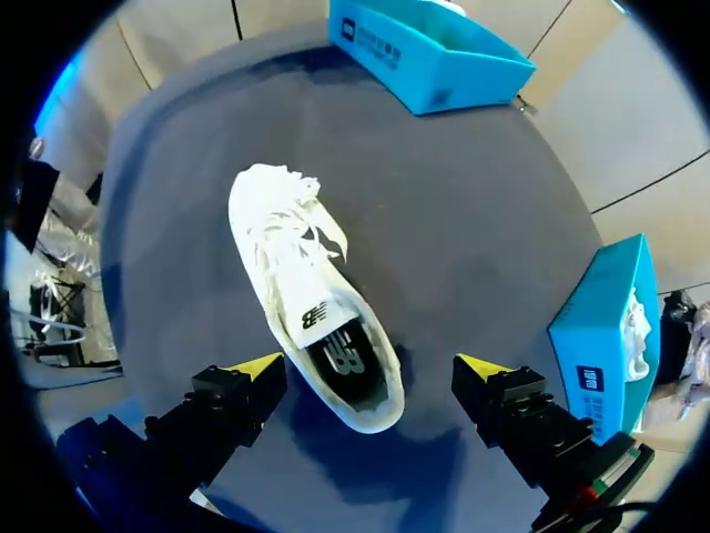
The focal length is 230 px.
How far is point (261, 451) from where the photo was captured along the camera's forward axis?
0.212m

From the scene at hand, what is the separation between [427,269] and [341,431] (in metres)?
0.225

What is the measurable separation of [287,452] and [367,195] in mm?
346

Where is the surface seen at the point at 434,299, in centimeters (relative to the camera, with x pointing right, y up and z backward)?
(7.7, -3.1, -27.3)

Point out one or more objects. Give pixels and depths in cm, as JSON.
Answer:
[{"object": "white shoe", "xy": [291, 278], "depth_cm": 17.3}, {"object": "bench", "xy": [467, 245], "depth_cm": 29.1}, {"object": "insole", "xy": [346, 362], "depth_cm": 18.9}]

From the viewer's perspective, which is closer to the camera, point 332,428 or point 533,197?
point 332,428

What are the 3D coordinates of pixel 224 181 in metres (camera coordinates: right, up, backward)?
(-0.205, 0.129, -0.264)

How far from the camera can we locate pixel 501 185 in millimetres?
320

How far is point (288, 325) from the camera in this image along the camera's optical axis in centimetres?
16.5

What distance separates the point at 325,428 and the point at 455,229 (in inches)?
11.85

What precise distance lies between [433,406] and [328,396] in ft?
0.503

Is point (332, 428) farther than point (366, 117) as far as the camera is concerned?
No

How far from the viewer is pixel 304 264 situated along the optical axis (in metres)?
0.175

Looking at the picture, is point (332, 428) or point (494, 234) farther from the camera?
point (494, 234)

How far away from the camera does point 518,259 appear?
0.301 m

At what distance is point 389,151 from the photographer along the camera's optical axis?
0.989 ft

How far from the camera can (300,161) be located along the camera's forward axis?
0.282 meters

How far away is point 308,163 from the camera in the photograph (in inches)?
11.12
